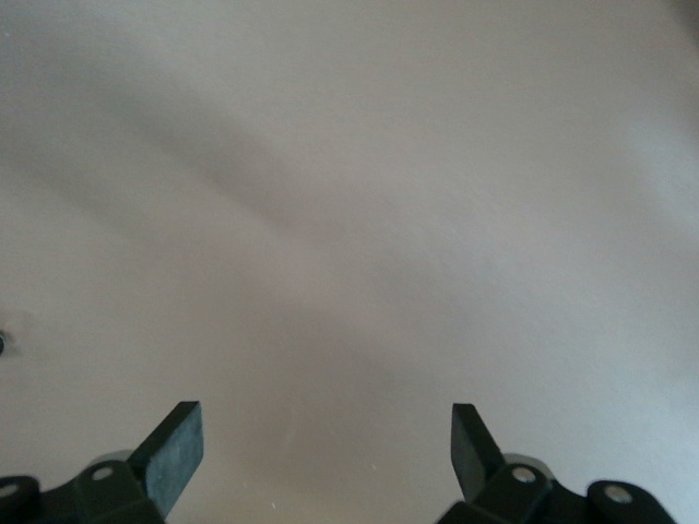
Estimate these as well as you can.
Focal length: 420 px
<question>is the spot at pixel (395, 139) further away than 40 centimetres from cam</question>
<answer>No</answer>
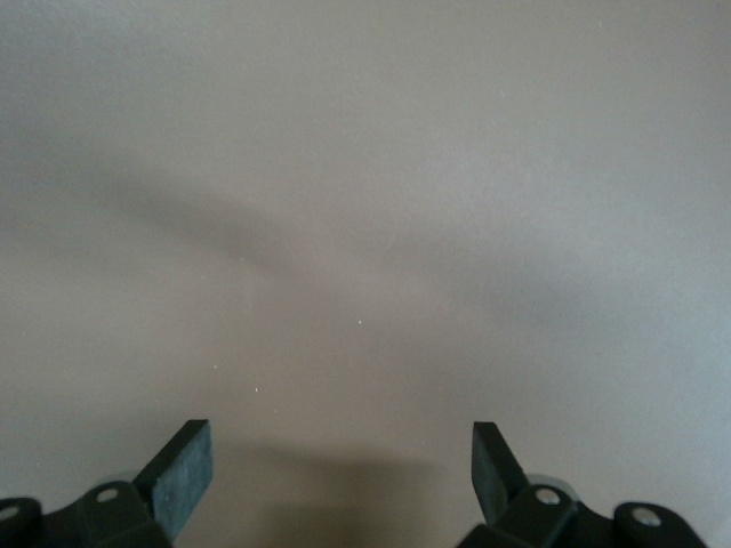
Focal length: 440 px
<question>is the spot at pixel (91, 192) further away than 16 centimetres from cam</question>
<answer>Yes</answer>
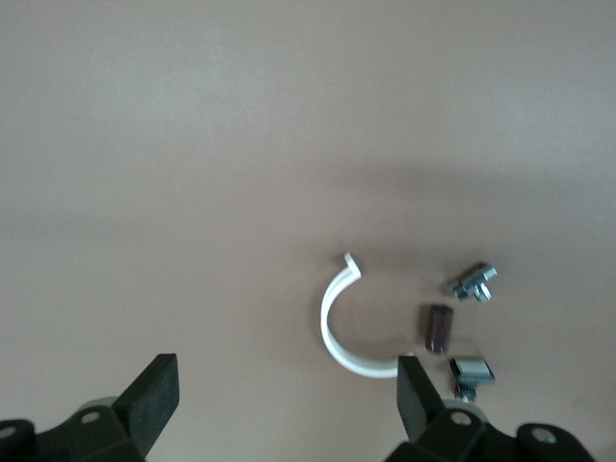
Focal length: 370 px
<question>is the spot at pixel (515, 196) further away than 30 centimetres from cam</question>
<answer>Yes</answer>
